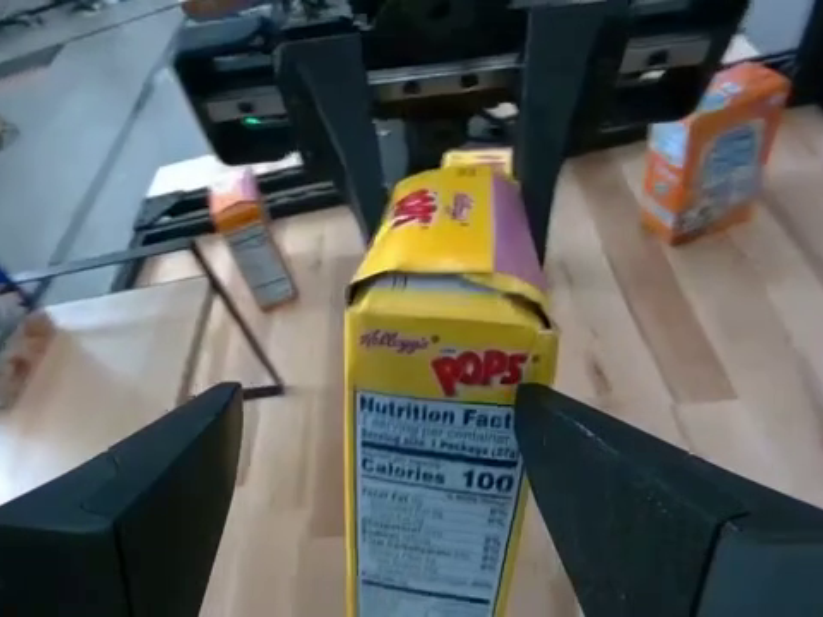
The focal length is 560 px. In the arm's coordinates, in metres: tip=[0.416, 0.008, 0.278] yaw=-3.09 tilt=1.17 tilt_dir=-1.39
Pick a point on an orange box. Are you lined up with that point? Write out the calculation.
Orange box: pixel (712, 146)
Going straight down, the gripper lands at: (400, 439)
Offset right in the image ≈ 0.223 m
Offset up in the image ≈ 0.310 m
Image right, in the arm's axes = (cos(yaw), sin(yaw)) = (cos(-3.09), sin(-3.09)) = (-0.999, -0.052)
Image up, in the arm's axes = (-sin(yaw), cos(yaw)) = (0.052, -0.999)
Move = offset right × image right + offset up × image up = 0.223 × (-0.999, -0.052) + 0.310 × (0.052, -0.999) = (-0.207, -0.321) m
New position = tip + move = (0.416, 0.008) + (-0.207, -0.321) = (0.209, -0.313) m
Distance to move = √((-0.207)² + (-0.321)²) = 0.382 m
Lined up (within 0.02 m)? 0.382 ≥ 0.02, so no
